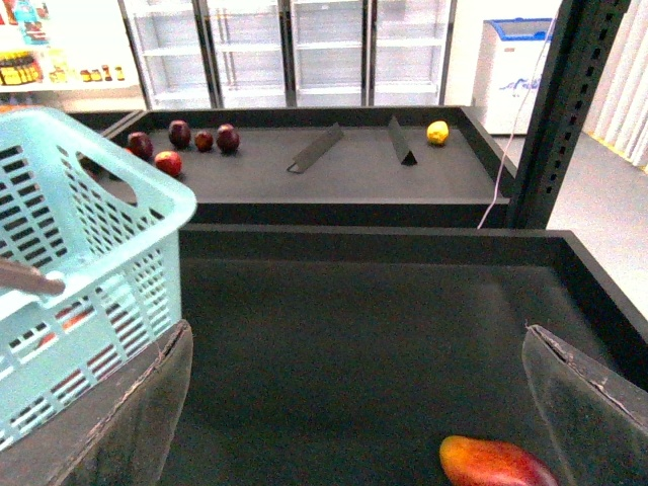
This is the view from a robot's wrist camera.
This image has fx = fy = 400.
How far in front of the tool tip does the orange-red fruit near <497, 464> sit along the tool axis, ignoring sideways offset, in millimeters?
178 millimeters
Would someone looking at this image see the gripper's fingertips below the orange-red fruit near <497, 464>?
no
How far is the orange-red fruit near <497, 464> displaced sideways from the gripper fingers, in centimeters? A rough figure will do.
18 centimeters to the right
